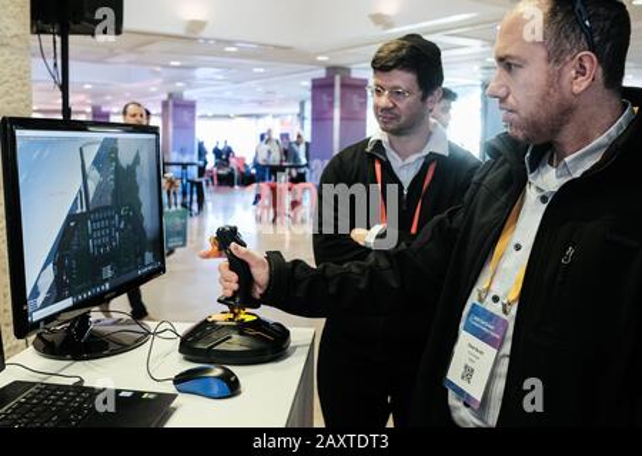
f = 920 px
(1) How far apart are the eyeglasses at (x=390, y=93) and the white collared shirt at (x=520, y=258) in real space, point to point?
A: 68 cm B: 31 cm C: 149 cm
Solution: A
(2) does the white collared shirt at (x=520, y=258) sit further than 400 cm away from the lens
A: Yes B: No
Solution: B
(3) What's the range from the camera to the eyeglasses at (x=390, y=93)?
A: 145 cm B: 216 cm
Solution: B
